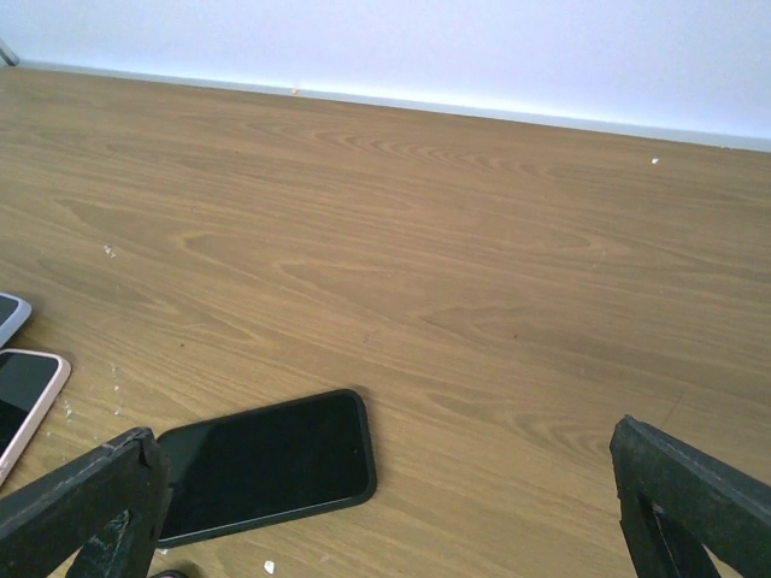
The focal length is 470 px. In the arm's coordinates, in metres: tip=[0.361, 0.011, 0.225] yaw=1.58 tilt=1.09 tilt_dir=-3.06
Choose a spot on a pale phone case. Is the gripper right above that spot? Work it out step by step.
Pale phone case: pixel (30, 424)
Going straight down, the gripper lands at: (444, 563)
Gap right in the image ≈ -0.300 m
Gap up in the image ≈ 0.093 m
Image right, in the arm's axes = (cos(yaw), sin(yaw)) = (cos(1.58), sin(1.58)) = (-0.009, 1.000)
Image up, in the arm's axes = (-sin(yaw), cos(yaw)) = (-1.000, -0.009)
Move = gap right · image right + gap up · image up = -0.300 · (-0.009, 1.000) + 0.093 · (-1.000, -0.009) = (-0.090, -0.301) m
New position = tip + move = (0.361, 0.011) + (-0.090, -0.301) = (0.271, -0.290) m
Distance to move = √((-0.090)² + (-0.301)²) = 0.314 m
Lined up (within 0.02 m)? 0.314 ≥ 0.02, so no
